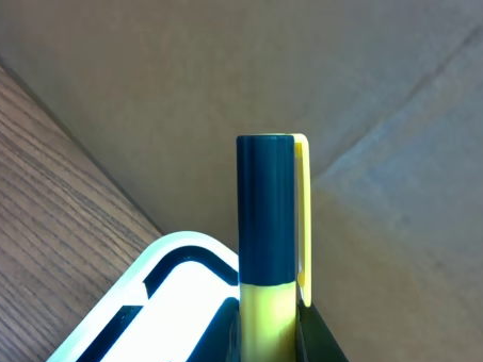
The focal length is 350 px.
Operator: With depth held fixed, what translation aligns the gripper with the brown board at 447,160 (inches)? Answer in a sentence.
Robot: To face the brown board at 447,160 head-on, the hand should translate 2.9in right and 0.8in up.
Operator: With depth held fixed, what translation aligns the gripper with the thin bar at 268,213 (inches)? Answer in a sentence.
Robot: To face the thin bar at 268,213 head-on, the hand should translate 0.0in left and 1.4in up.
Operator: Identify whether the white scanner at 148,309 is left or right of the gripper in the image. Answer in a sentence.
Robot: To line up with the white scanner at 148,309, the gripper must shift left.
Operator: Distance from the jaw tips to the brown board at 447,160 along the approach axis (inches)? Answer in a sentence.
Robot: The remaining forward travel before the fingers are even with the brown board at 447,160 is 2.7in.
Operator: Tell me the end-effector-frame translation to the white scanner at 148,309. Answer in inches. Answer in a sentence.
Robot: Measured from the fingertips in gripper coordinates, the white scanner at 148,309 lies 1.8in left, 0.8in down and 1.0in forward.
